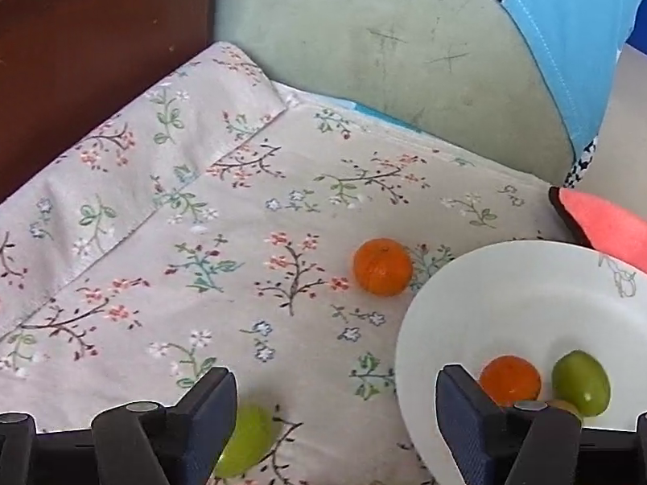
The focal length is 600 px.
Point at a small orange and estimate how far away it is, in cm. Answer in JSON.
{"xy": [381, 262], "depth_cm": 32.1}
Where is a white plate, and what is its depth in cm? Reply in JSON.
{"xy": [537, 302], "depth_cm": 33.2}
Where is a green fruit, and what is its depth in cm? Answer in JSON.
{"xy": [582, 382], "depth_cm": 26.6}
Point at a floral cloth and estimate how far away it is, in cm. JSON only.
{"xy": [193, 236], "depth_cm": 34.1}
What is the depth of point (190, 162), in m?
0.383
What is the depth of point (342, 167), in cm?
41.5
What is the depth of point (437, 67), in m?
0.433
